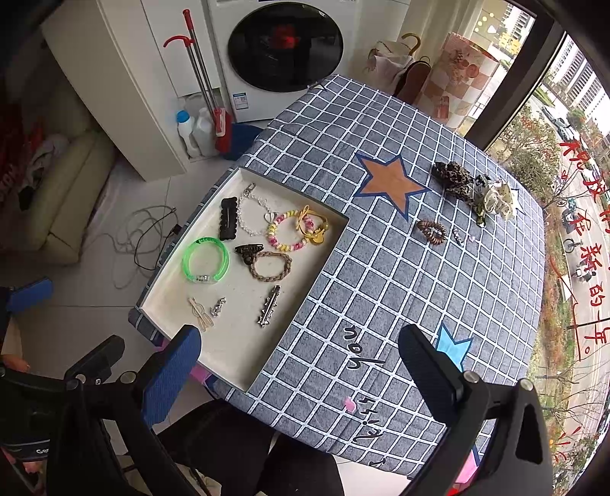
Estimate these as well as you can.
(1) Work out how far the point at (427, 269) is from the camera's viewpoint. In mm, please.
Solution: Depth: 359 millimetres.
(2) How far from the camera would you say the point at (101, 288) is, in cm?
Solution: 90.4 centimetres from the camera.
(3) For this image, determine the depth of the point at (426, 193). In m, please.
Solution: 0.403 metres or so.
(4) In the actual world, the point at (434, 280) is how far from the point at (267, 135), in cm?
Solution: The distance is about 42.1 centimetres.
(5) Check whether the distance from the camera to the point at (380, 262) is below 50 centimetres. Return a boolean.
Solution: True
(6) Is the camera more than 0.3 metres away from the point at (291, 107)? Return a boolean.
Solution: True
